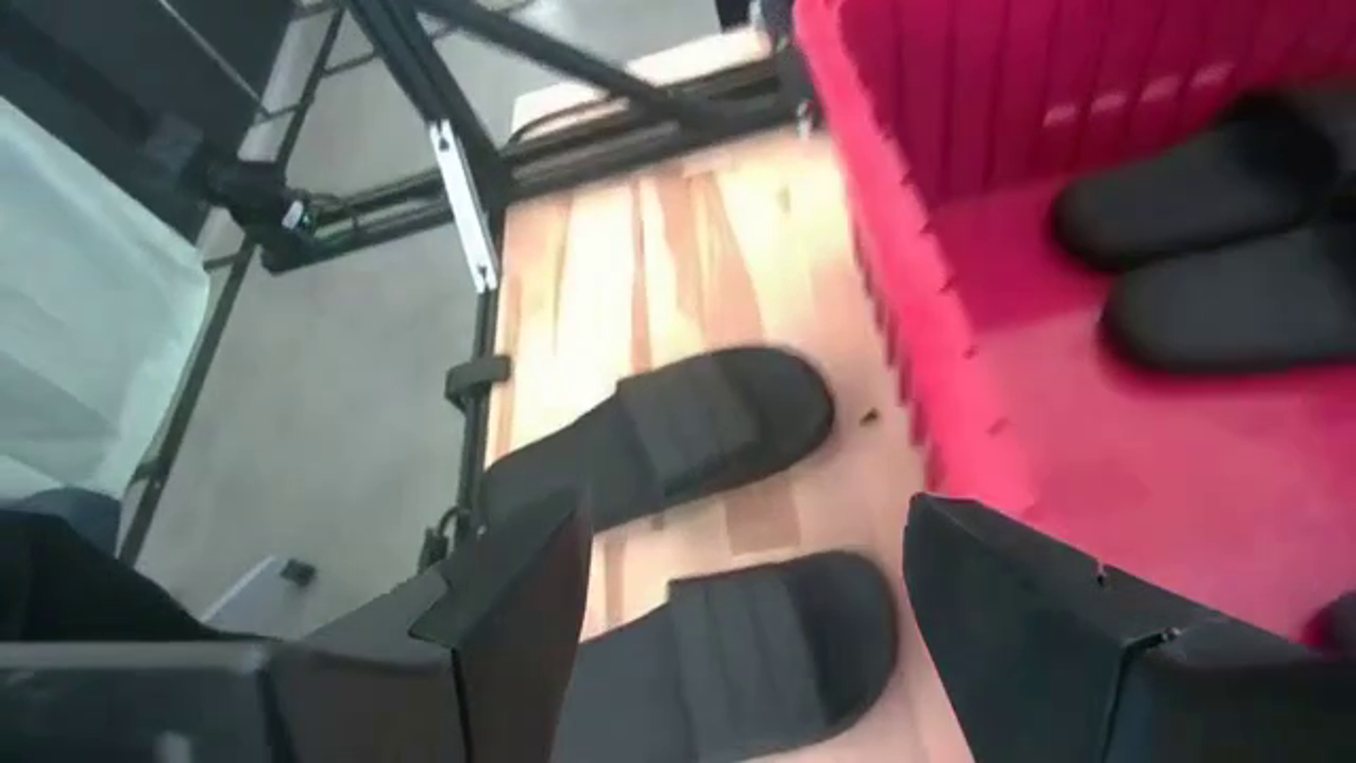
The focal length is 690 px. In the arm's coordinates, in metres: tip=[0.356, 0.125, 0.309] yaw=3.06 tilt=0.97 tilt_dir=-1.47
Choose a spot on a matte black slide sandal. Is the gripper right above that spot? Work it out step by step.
Matte black slide sandal: at (712, 420)
Going straight down, the gripper lands at: (854, 737)
Error right in the image ~ -0.063 m
Error up in the image ~ 0.180 m
Image right, in the arm's axes = (cos(yaw), sin(yaw)) = (cos(3.06), sin(3.06)) = (-0.997, 0.082)
Image up, in the arm's axes = (-sin(yaw), cos(yaw)) = (-0.082, -0.997)
Move = error right * image right + error up * image up = -0.063 * (-0.997, 0.082) + 0.180 * (-0.082, -0.997) = (0.048, -0.185) m
New position = tip + move = (0.356, 0.125) + (0.048, -0.185) = (0.404, -0.060) m
Distance to move = sqrt(0.048**2 + (-0.185)**2) = 0.191 m
Lined up (within 0.02 m)? 0.191 >= 0.02, so no
